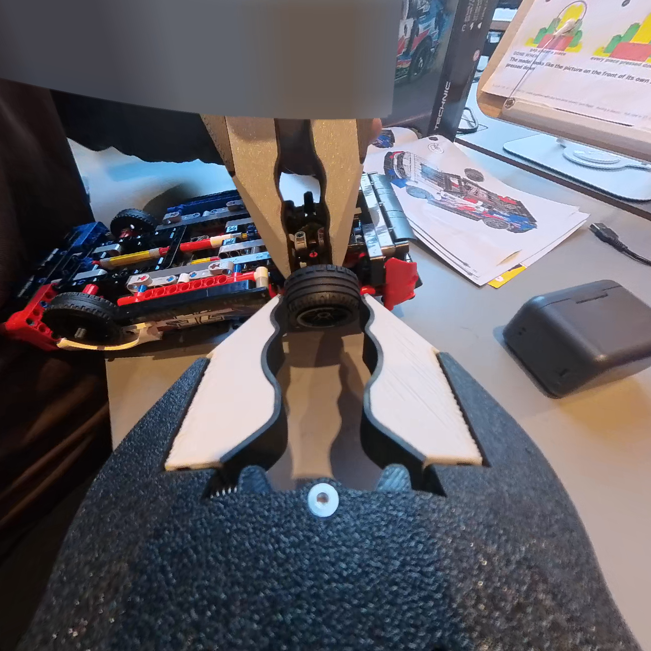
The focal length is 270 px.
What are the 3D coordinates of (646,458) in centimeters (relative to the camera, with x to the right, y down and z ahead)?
(19.4, 8.1, 16.5)

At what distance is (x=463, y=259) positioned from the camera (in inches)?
11.04

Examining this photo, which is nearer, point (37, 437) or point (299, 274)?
point (299, 274)

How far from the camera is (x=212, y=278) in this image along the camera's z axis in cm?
17.2

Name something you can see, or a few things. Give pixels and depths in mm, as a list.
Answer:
- car (197,260): 201 mm

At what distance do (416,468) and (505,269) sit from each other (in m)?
0.28

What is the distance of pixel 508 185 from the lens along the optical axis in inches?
15.22

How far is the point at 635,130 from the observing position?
0.970ft

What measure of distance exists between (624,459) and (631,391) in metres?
0.06

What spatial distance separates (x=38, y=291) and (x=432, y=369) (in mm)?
262

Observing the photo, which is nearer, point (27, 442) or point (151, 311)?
point (151, 311)

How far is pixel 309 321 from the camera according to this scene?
5.84 inches

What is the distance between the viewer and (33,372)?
0.20 metres

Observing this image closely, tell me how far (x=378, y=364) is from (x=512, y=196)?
0.39 metres

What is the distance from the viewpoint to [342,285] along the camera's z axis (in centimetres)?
13.8

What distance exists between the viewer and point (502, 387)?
0.20 m

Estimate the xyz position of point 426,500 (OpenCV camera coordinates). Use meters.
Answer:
(0.019, 0.033, 0.052)
